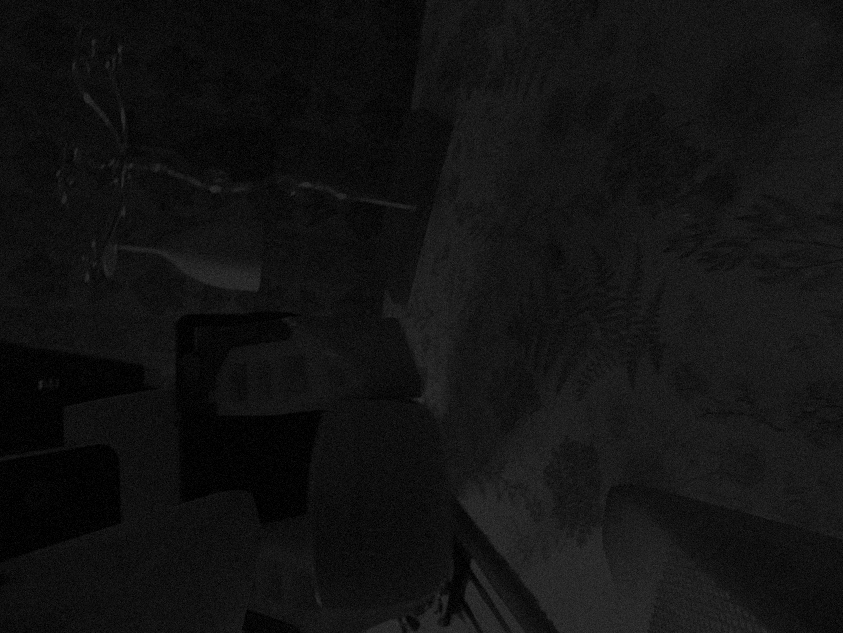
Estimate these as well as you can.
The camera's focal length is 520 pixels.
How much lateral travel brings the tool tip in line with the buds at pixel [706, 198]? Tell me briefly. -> Approximately 126 millimeters to the right.
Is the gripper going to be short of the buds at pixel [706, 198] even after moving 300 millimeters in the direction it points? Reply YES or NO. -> NO.
